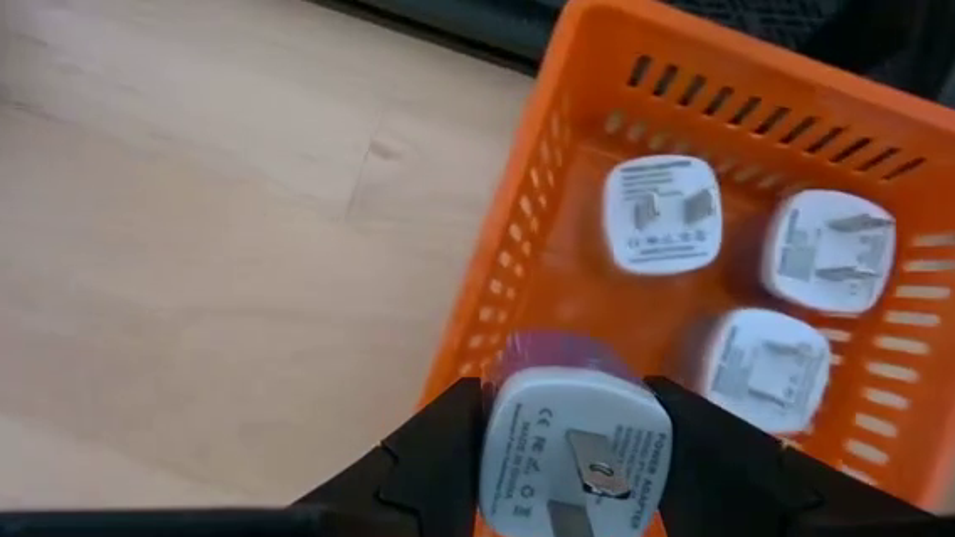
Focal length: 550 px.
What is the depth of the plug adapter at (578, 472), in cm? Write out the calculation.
Physical size: about 3.0 cm
Edge pixels: (483, 449), (661, 493)
Size in pixels = sqrt((661 - 483)^2 + (493 - 449)^2) = 183 px
Depth = focal length * physical size / size in pixels = 550 * 3.0 / 183 = 9.0 cm
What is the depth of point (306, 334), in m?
0.177
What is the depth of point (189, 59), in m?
0.177
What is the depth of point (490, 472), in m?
0.088
